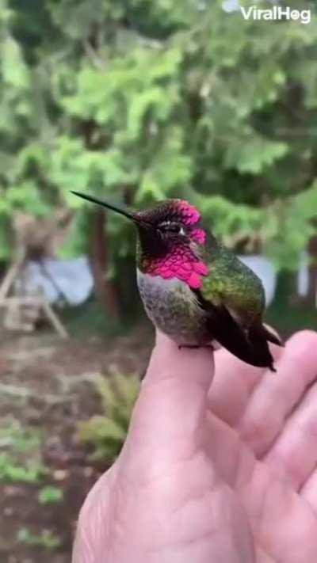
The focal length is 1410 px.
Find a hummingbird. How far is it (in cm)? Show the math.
Location: (197, 283)
Edges: (72, 191), (272, 370)
Size in pixels = √((272 − 72)² + (370 − 191)²) = 268 px
Actual size ≈ 8.5 cm
Depth = focal length × actual size ÷ size in pixels = 1410 × 8.5 ÷ 268 = 44.7 cm
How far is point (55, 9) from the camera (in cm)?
65.7
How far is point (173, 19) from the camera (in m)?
0.650
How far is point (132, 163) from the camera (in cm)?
66.3
